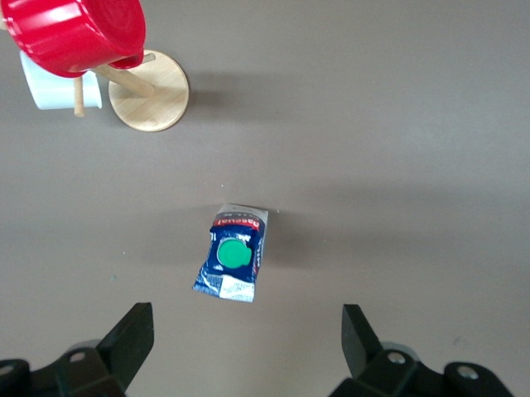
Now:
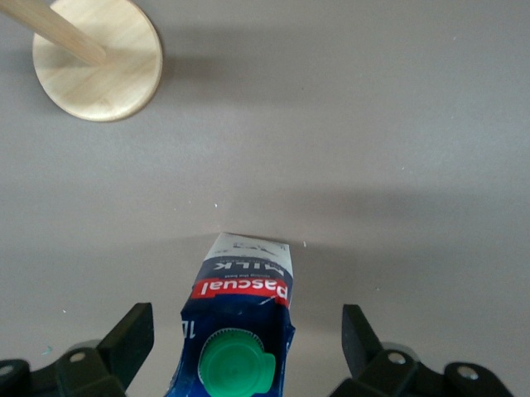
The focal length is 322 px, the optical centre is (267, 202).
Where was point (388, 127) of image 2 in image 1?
[332, 137]
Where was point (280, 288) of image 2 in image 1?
[255, 223]
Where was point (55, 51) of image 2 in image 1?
[122, 88]
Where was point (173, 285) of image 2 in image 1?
[194, 237]
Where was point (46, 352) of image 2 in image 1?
[112, 279]
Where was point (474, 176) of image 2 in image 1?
[387, 169]
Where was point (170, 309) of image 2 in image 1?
[192, 252]
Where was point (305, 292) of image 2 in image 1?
[278, 242]
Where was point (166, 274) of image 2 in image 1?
[190, 229]
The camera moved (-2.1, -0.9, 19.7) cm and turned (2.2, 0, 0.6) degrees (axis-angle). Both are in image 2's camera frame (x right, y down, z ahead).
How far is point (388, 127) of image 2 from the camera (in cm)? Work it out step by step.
Match in image 1: (332, 137)
Lens distortion: small
With the camera's turn undone = (332, 137) rotated by (-2.2, 0, -0.6) degrees = (331, 149)
Parallax in x = 331 − 388 = -57 px
Pixels from centre = 331 − 267 = 64 px
Depth = (focal length × move right − pixels from centre × move ahead) ÷ parallax = (322 × (-2.1) − 64 × 19.7) ÷ (-57) = (-676.2 − 1260.8) ÷ (-57) = -1937 ÷ (-57) = 34.0 cm
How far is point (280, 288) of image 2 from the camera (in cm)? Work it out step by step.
Match in image 1: (255, 223)
Lens distortion: small
With the camera's turn undone = (255, 223) rotated by (-2.2, 0, -0.6) degrees = (255, 236)
Parallax in y = 236 − 288 = -52 px
Pixels from centre = 236 − 202 = 34 px
Depth = (focal length × move down − pixels from centre × move ahead) ÷ parallax = (322 × (-0.9) − 34 × 19.7) ÷ (-52) = (-289.8 − 669.8) ÷ (-52) = -959.6 ÷ (-52) = 18.5 cm
